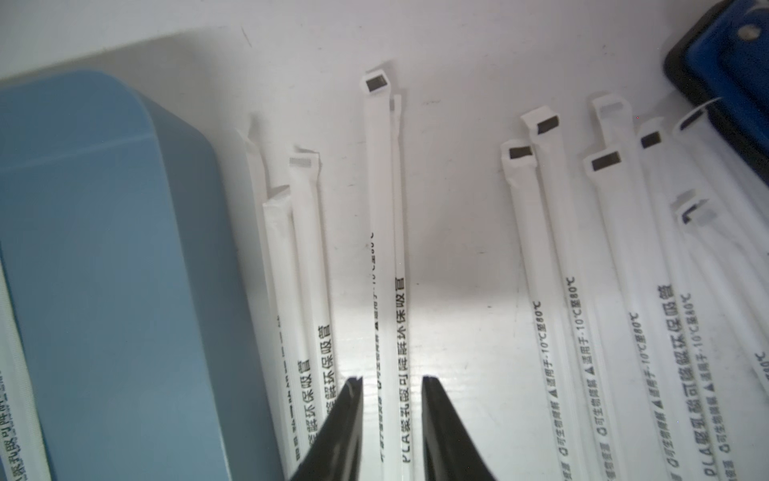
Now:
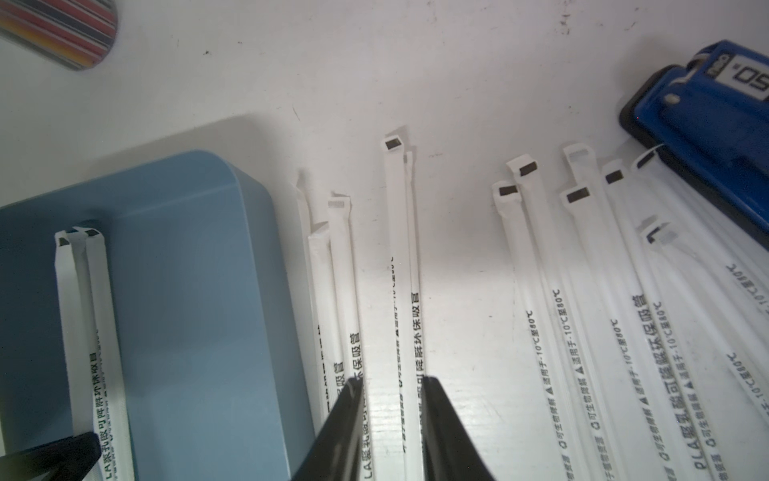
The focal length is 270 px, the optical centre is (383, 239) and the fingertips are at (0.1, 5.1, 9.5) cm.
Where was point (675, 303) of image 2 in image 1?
[704, 294]
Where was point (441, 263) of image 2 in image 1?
[432, 242]
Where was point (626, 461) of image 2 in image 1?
[630, 468]
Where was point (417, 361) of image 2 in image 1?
[400, 359]
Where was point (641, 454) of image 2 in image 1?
[647, 461]
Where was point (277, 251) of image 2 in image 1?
[222, 222]
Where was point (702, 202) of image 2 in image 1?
[750, 175]
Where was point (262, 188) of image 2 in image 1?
[201, 139]
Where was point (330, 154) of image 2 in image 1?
[293, 94]
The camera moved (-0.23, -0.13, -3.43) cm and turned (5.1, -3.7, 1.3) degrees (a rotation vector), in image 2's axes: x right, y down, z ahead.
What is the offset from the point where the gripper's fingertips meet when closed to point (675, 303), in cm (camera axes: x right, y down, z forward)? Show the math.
Match in image 1: (704, 294)
Lens distortion: small
Corrected for the turn = (704, 294) rotated by (-5.1, 3.7, -1.3) degrees = (760, 317)
Disparity in x = 760 - 675 = 85 px
Pixels from centre = 760 - 383 = 377 px
Depth = (focal length * move right - pixels from centre * move ahead) / disparity = (270 * (-0.23) - 377 * (-3.43)) / 85 = (-62.1 - (-1293.11)) / 85 = 1231.01 / 85 = 14.5 cm
Right of the camera ~ 15.8 cm
Down from the camera ~ 3.2 cm
From the fingertips = (right, down, depth) - fingertips = (15.8, 3.2, 14.5) - (0.1, 5.1, 9.5) = (15.7, -1.9, 5.0) cm
Between the fingers? no
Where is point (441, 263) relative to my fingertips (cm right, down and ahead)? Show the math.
Match in image 1: (432, 242)
Lens distortion: small
Corrected for the turn = (432, 242) rotated by (-5.1, 3.7, -1.3) degrees = (451, 265)
Disparity in x = 451 - 441 = 10 px
Pixels from centre = 451 - 383 = 68 px
Depth = (focal length * move right - pixels from centre * move ahead) / disparity = (270 * (-0.23) - 68 * (-3.43)) / 10 = (-62.1 - (-233.24)) / 10 = 171.14 / 10 = 17.1 cm
Right of the camera = (x - centre x) * depth / focal length = (441 - 383) * 17.1 / 270 = 3.7 cm
Down from the camera = (y - centre y) * depth / focal length = (263 - 239) * 17.1 / 270 = 1.5 cm
From the fingertips = (right, down, depth) - fingertips = (3.7, 1.5, 17.1) - (0.1, 5.1, 9.5) = (3.6, -3.6, 7.6) cm
Between the fingers? no
